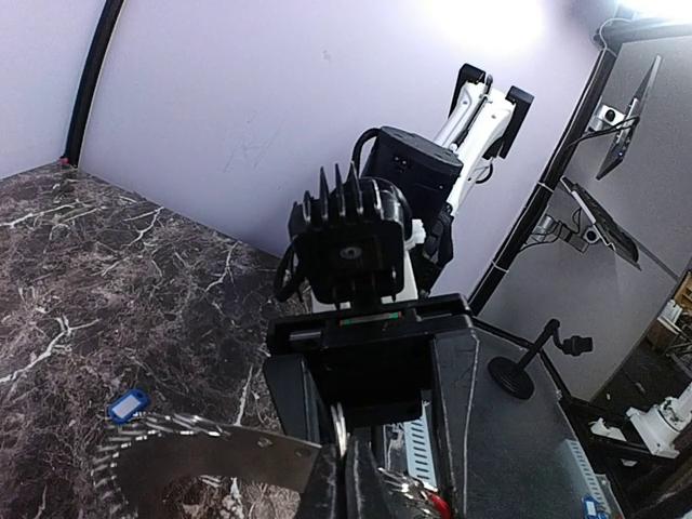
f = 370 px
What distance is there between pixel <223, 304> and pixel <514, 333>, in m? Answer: roughly 0.843 m
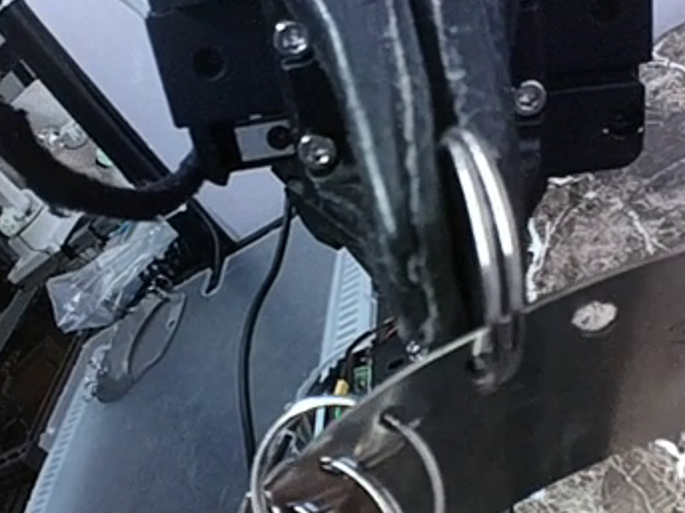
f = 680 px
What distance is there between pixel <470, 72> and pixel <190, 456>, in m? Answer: roughly 0.490 m
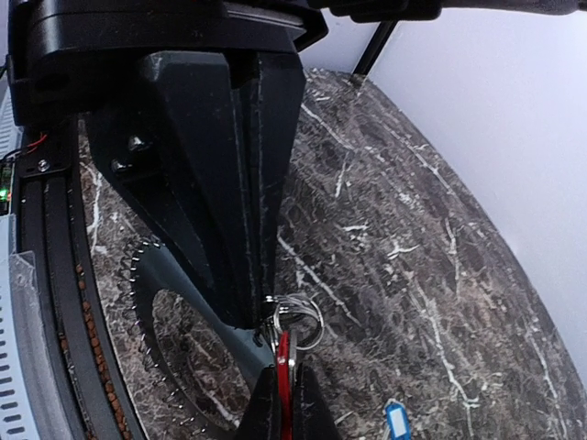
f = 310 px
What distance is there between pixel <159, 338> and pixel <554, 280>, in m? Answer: roughly 0.734 m
